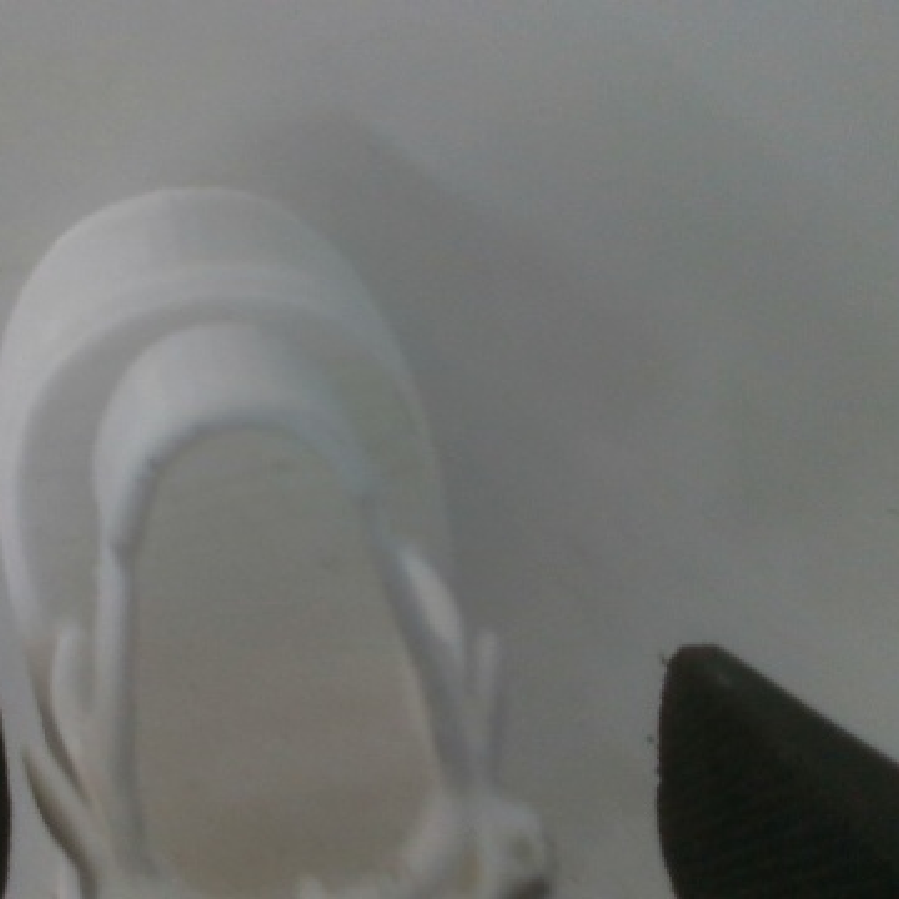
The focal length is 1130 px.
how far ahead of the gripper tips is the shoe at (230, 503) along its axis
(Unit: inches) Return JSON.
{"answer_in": 0.7}
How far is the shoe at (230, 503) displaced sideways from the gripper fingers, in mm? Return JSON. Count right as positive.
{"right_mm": -13}
